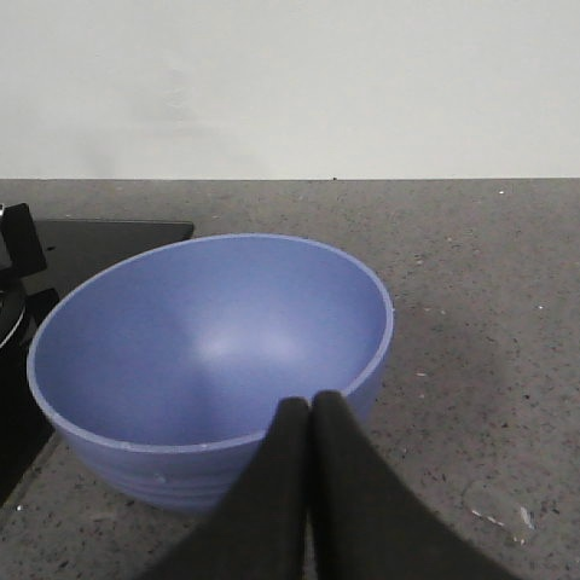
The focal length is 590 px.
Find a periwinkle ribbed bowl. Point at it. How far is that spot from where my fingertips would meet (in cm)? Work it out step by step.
Where the fingertips would meet: at (316, 438), depth ≈ 11.7 cm
Periwinkle ribbed bowl: at (164, 365), depth ≈ 30.7 cm
Ahead = object depth - fingertip depth = 30.7 - 11.7 = 19.0 cm
Right of the fingertips ≈ -7.7 cm
Down from the fingertips ≈ 1.4 cm
Total distance = √(ahead² + right² + down²) = √(19.0² + (-7.7)² + 1.4²) = 20.5 cm
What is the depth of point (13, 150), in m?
0.592
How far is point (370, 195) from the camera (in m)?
0.510
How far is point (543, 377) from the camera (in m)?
0.308
